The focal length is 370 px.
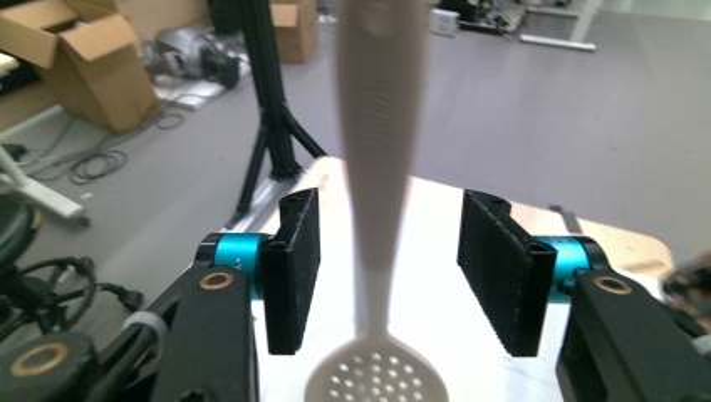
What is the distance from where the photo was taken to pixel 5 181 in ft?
4.837

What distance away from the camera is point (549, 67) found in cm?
240.7

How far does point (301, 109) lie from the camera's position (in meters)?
2.036

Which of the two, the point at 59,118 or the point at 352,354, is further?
the point at 59,118

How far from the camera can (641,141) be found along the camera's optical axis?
181.5 centimetres

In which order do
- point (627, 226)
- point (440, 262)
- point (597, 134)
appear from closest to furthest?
point (440, 262) < point (627, 226) < point (597, 134)

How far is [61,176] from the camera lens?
163.4cm

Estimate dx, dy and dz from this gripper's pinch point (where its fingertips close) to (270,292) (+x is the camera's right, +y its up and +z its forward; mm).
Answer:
(-28, -12, -35)

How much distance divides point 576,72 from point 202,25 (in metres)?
2.741

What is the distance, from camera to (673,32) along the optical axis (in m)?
2.848

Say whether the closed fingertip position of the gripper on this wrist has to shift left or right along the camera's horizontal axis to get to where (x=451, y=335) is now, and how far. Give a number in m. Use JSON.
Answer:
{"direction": "right", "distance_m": 0.107}

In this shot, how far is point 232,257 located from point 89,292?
130.5 centimetres

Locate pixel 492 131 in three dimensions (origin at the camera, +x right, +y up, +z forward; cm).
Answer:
(70.3, 35.9, 187.4)

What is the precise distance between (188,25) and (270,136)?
6.228 ft

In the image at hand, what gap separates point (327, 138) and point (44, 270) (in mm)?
1231

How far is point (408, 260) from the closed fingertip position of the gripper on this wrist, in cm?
41.9

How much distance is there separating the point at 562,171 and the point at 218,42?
2.099m

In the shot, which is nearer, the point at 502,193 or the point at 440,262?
the point at 440,262

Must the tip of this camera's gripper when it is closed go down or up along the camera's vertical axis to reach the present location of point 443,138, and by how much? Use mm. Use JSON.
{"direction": "up", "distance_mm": 325}

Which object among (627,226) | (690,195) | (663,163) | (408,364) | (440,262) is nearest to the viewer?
(408,364)

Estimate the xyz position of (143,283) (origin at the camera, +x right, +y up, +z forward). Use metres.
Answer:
(-0.722, -0.282, 1.229)

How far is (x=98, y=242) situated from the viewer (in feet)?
4.470

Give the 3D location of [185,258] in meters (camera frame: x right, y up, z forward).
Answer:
(-0.614, -0.208, 1.305)

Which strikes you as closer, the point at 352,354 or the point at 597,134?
the point at 352,354

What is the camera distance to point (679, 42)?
2.703 meters

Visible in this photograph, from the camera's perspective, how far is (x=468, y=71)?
2.366 meters

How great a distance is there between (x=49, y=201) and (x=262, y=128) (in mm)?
883
